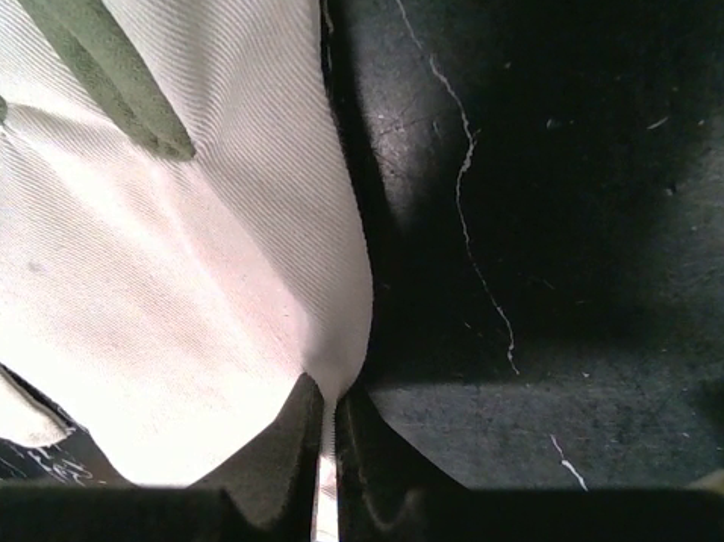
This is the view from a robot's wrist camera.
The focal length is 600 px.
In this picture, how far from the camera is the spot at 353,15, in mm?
84 millimeters
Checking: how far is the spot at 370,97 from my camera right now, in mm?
91 millimeters
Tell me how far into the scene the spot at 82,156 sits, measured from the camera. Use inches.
4.5 inches
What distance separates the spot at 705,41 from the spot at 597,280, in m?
0.040 meters
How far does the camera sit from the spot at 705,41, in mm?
72 millimeters
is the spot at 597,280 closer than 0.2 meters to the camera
Yes
